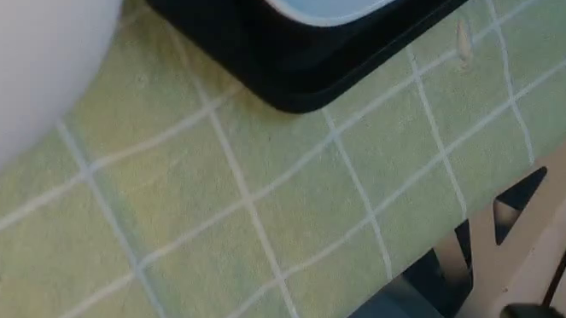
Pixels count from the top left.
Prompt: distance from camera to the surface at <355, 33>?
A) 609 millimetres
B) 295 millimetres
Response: B) 295 millimetres

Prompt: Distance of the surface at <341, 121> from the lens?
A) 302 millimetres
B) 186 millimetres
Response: A) 302 millimetres

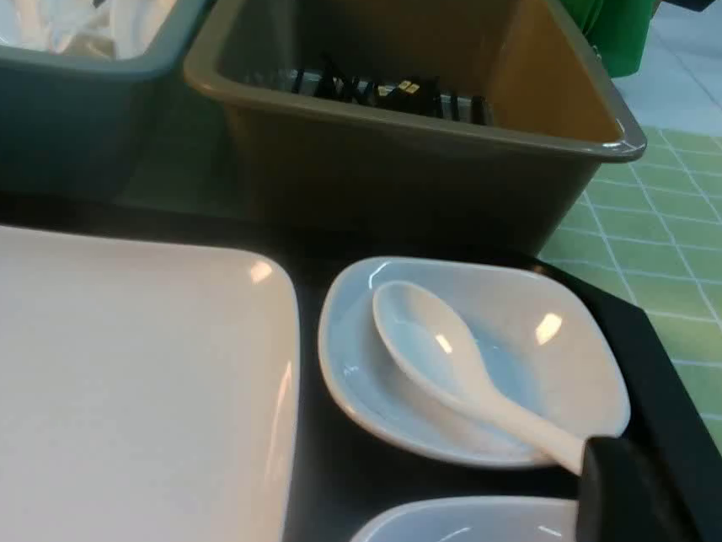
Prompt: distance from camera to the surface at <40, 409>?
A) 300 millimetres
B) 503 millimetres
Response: A) 300 millimetres

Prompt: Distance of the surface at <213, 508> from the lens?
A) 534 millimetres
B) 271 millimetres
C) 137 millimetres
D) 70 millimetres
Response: B) 271 millimetres

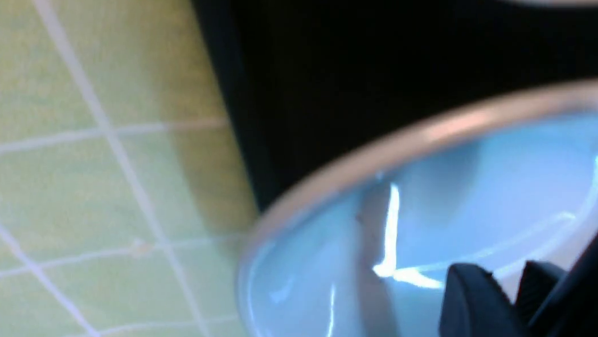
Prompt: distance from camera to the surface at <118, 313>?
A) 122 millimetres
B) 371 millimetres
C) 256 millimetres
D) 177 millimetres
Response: D) 177 millimetres

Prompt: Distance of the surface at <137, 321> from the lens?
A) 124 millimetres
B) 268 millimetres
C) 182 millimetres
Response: C) 182 millimetres

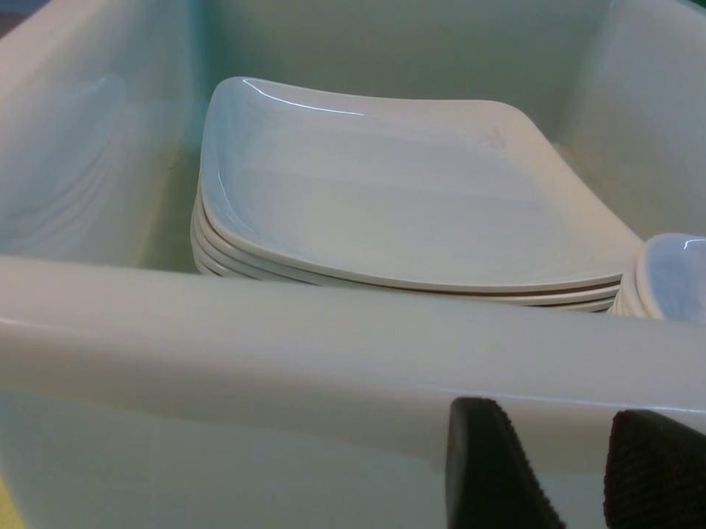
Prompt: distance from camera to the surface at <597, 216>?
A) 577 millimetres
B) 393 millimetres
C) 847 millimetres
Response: B) 393 millimetres

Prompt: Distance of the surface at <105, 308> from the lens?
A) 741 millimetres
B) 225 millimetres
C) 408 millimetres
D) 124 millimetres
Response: D) 124 millimetres

